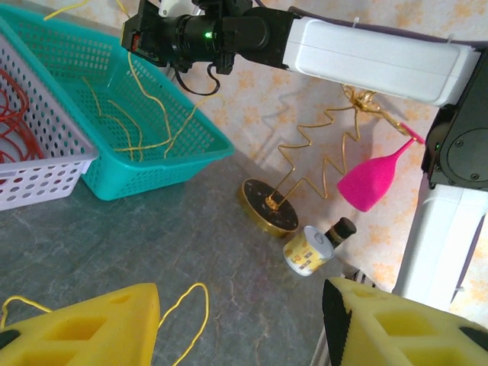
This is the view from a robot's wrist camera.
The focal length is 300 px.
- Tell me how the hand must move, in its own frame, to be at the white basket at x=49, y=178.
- The gripper should go 0.217 meters to the left, 0.068 meters down and 0.229 meters forward.
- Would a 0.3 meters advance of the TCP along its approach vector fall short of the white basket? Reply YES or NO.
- NO.
